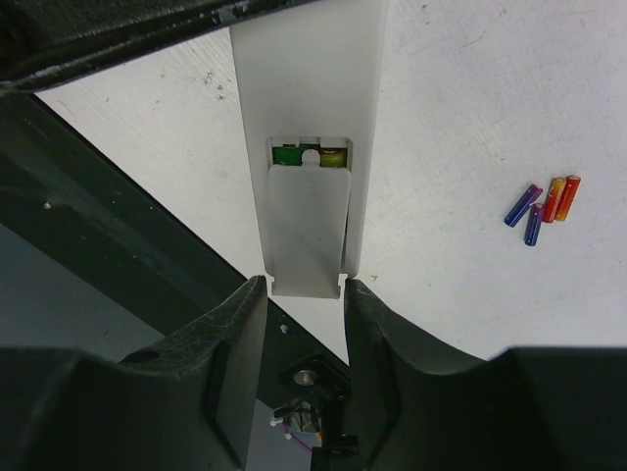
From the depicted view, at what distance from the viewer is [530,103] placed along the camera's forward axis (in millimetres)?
309

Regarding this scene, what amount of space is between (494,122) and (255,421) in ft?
1.64

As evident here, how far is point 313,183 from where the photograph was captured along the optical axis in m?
0.12

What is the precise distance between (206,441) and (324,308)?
14.77 inches

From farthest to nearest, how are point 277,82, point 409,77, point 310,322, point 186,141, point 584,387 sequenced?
point 310,322, point 186,141, point 409,77, point 277,82, point 584,387

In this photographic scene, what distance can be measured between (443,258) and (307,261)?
29.0cm

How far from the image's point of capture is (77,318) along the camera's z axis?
0.45m

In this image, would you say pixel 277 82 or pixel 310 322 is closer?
pixel 277 82

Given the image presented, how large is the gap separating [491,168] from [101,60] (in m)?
0.33

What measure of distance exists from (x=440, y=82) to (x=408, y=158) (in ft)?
0.21

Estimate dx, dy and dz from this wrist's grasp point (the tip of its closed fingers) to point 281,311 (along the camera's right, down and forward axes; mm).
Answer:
(-31, 70, 293)

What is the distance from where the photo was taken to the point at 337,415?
0.49 meters

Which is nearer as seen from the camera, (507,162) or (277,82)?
(277,82)

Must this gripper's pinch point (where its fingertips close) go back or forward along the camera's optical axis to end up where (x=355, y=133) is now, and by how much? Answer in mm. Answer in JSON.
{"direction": "back", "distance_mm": 47}

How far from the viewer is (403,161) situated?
33.8 cm

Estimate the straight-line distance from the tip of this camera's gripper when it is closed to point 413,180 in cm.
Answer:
23.0

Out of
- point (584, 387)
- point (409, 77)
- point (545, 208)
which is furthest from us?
point (545, 208)

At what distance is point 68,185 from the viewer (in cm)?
35.2

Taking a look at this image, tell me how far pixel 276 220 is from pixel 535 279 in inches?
15.08

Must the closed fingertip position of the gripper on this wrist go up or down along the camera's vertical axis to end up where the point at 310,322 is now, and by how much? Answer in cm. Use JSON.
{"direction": "down", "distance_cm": 8.4}

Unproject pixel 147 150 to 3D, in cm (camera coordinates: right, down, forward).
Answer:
(-14.2, -7.2, 33.3)

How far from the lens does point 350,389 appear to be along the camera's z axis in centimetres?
49.3

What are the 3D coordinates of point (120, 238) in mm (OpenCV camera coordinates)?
(-192, 5, 384)

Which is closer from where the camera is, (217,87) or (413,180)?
(217,87)

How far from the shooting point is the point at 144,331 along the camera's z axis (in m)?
0.46

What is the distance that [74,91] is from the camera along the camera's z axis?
0.31 meters

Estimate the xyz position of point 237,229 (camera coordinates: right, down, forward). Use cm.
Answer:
(-7.2, -0.5, 37.8)
